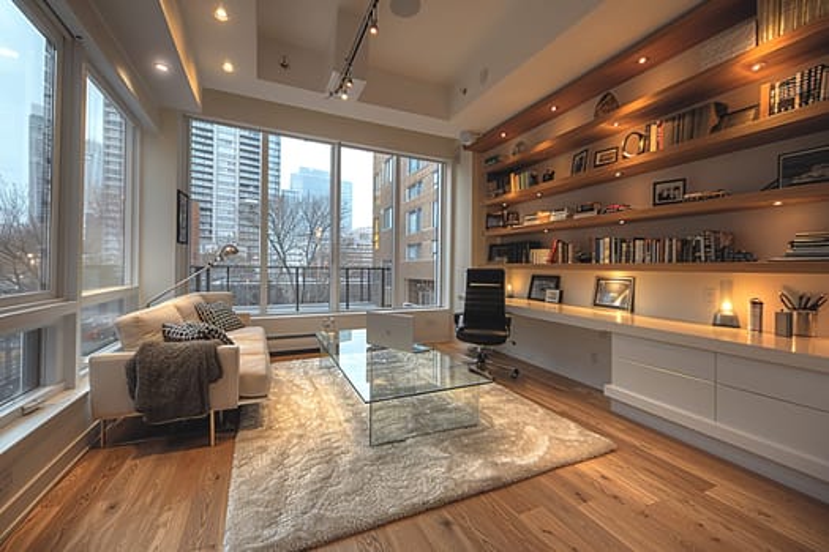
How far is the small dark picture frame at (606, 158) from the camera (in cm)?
310.7
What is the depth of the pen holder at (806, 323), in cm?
199.9
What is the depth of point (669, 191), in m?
2.70
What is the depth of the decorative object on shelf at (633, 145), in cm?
287.9
